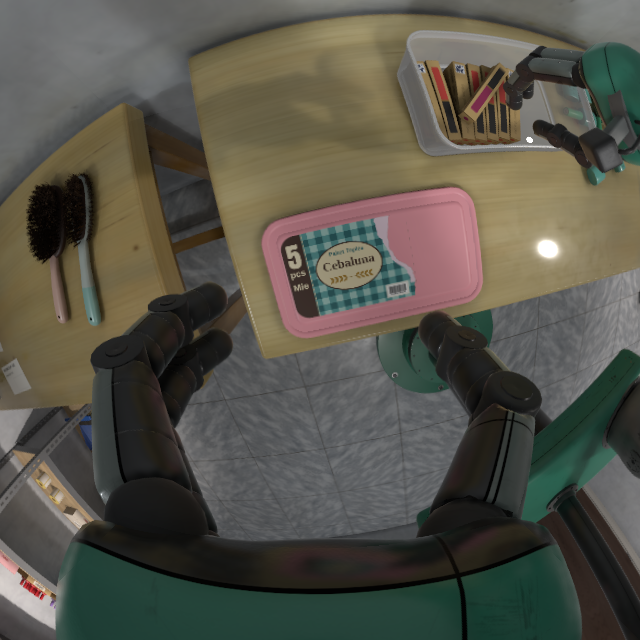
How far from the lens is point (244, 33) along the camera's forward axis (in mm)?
244

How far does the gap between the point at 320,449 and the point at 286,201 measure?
1361 millimetres

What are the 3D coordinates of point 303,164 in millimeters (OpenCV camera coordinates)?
(-19, -183, 308)

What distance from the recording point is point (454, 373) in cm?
9.7

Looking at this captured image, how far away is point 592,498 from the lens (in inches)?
45.75

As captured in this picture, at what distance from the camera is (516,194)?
30.9cm

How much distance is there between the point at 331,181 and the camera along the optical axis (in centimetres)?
31.5

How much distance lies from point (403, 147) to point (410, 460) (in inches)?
62.09

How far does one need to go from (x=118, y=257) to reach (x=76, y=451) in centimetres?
186.7

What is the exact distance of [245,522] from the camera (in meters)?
1.69

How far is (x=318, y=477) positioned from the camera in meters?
1.49

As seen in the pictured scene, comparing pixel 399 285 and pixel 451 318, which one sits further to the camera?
pixel 399 285

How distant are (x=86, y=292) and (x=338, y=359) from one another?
102.5 centimetres

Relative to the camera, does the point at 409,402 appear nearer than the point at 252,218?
No

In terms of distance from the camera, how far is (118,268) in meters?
0.33

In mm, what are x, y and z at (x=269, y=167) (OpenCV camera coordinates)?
(-60, -181, 309)

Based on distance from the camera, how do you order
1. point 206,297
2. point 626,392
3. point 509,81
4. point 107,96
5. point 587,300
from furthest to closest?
1. point 587,300
2. point 626,392
3. point 107,96
4. point 509,81
5. point 206,297

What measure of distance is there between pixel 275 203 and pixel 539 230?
371 millimetres

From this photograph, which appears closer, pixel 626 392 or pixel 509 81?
pixel 509 81

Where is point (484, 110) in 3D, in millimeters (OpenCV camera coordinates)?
(196, -250, 244)

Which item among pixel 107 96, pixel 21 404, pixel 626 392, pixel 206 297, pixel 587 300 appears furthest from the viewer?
pixel 587 300

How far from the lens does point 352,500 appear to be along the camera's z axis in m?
1.57

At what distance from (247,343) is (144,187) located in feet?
3.11
